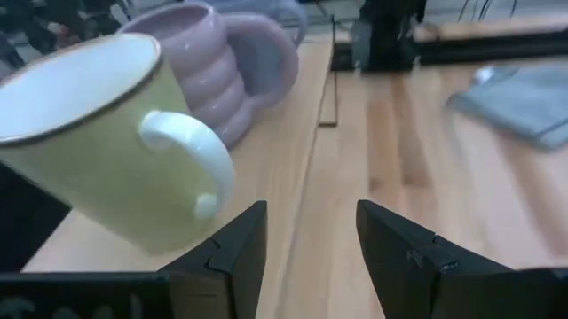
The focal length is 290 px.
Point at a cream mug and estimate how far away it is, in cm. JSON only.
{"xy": [98, 141], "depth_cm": 13.3}
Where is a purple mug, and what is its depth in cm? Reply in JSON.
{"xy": [209, 66], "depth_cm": 21.4}
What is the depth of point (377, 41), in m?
0.54
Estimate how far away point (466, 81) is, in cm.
49.7
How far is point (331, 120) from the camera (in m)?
0.49
